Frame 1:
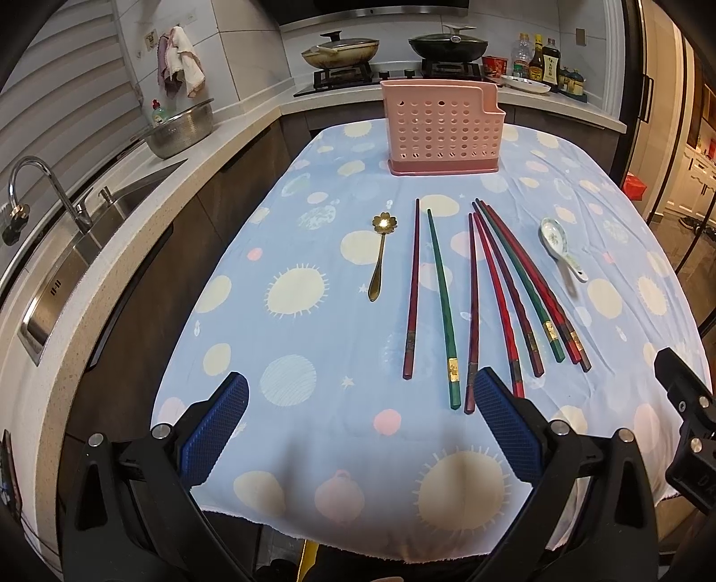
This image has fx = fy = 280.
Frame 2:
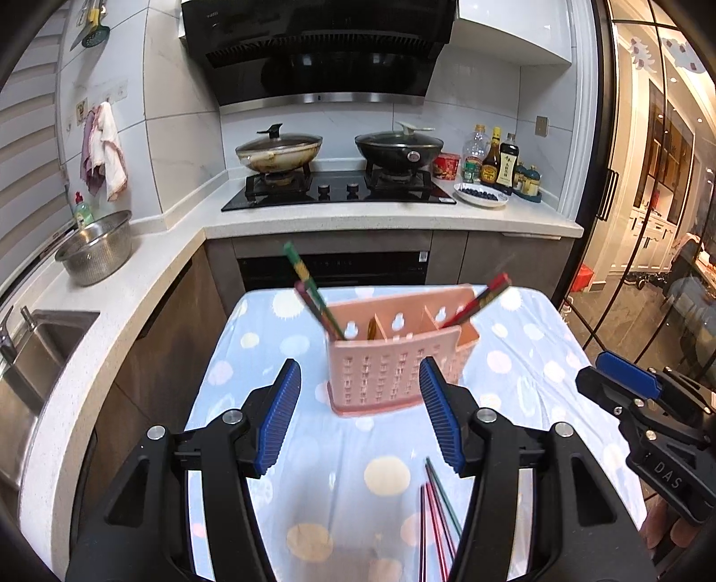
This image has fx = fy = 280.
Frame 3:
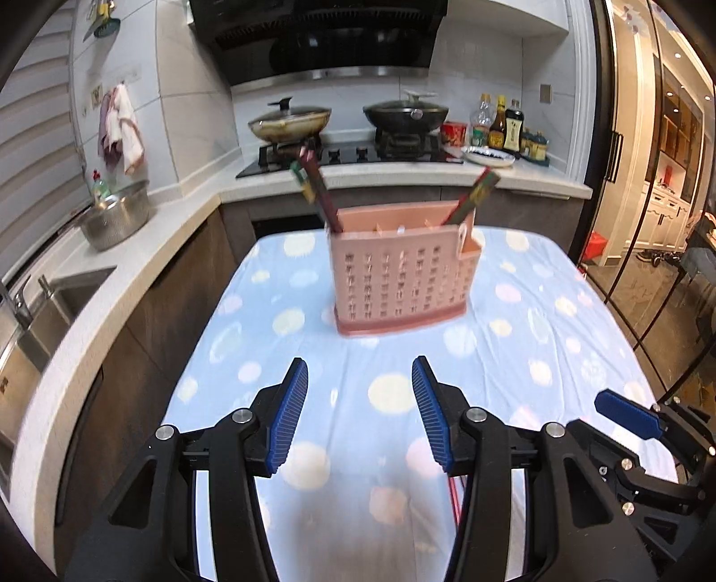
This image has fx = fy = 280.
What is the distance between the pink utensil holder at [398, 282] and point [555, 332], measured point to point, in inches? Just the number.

10.2

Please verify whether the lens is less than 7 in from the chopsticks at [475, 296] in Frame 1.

No.

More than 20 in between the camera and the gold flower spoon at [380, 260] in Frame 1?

No.

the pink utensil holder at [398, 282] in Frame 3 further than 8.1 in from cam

Yes.

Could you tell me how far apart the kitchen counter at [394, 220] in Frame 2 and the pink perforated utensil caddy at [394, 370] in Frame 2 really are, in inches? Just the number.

21.0

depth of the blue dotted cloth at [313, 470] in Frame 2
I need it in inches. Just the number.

10.6

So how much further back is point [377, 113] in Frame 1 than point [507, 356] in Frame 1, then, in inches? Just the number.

22.3

